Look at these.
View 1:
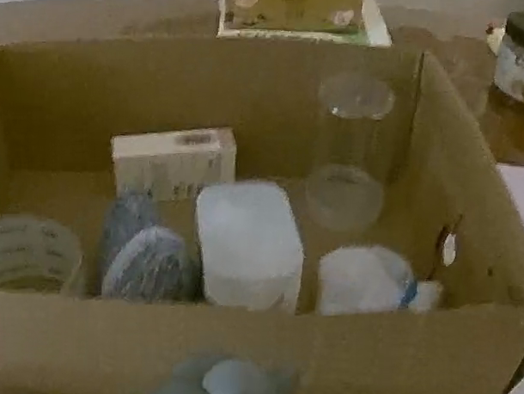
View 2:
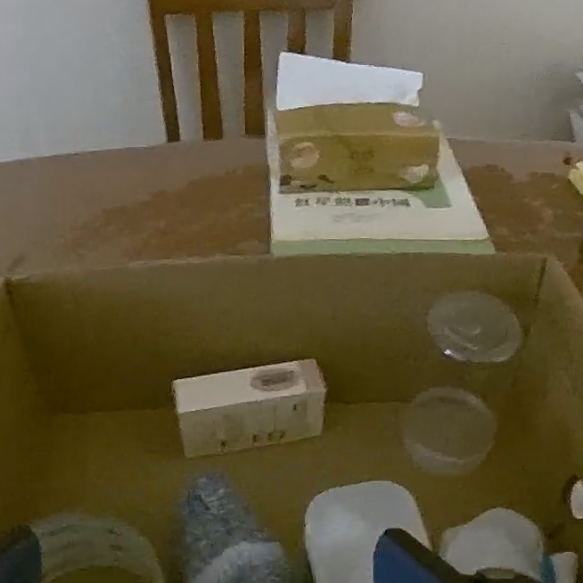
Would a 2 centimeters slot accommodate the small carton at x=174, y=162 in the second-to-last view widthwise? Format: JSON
{"result": false}
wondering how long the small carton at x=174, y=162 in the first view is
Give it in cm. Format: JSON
{"result_cm": 7.8}
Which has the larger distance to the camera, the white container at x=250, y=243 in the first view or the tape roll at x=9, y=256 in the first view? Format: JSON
{"result": "tape roll"}
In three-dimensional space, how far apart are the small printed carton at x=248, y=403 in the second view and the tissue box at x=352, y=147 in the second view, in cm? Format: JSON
{"result_cm": 25.7}
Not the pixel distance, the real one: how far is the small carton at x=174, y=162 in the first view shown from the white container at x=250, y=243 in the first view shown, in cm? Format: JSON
{"result_cm": 14.1}
